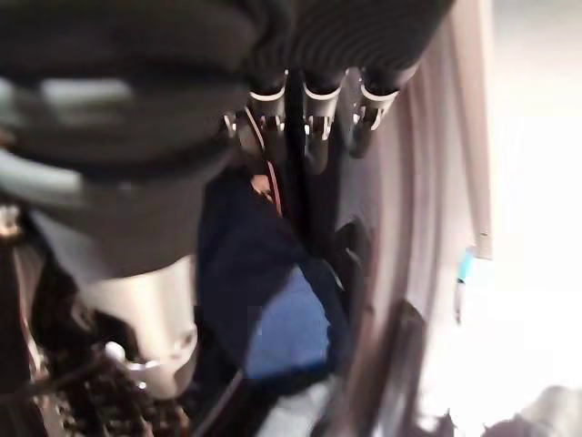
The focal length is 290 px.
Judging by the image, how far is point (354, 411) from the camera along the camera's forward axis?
0.174 m

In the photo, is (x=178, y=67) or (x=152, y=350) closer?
(x=178, y=67)

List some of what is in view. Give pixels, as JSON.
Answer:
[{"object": "dark blue garment", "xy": [272, 309]}]

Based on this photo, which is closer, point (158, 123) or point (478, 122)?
point (158, 123)

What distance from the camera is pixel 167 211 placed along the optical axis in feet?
0.254

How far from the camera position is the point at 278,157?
0.138 meters

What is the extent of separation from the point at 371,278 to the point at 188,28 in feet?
0.506

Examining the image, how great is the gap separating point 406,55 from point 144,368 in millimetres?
129

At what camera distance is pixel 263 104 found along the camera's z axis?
11.5 cm

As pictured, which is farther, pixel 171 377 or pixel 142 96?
pixel 171 377

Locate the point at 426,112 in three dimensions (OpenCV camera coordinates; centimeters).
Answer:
(8.8, -7.1, 17.1)

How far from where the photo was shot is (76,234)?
2.98 inches

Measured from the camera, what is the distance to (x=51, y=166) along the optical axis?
6.4 centimetres

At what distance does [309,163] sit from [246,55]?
0.413ft

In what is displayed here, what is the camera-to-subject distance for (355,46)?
2.91 inches

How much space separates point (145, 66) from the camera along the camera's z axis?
0.058 metres

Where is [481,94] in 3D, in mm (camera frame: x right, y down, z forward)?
(125, -84, 177)

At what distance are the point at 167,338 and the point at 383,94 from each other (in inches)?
4.74
